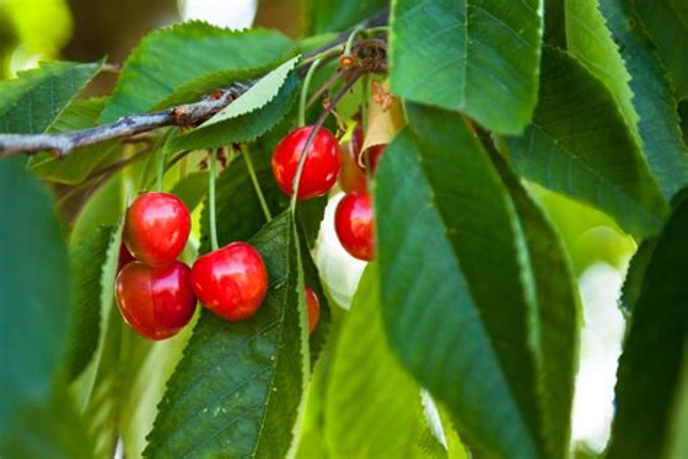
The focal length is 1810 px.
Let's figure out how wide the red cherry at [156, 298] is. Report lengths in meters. Roughly 0.021 m.
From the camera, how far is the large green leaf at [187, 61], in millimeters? Approximately 534 mm.
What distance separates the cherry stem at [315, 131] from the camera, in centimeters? Around 47.1 cm.
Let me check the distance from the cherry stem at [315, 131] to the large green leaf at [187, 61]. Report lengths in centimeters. It's about 7.8 cm.
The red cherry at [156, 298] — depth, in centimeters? Around 46.0 cm.
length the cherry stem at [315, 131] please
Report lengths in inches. Around 1.6 in, longest side.
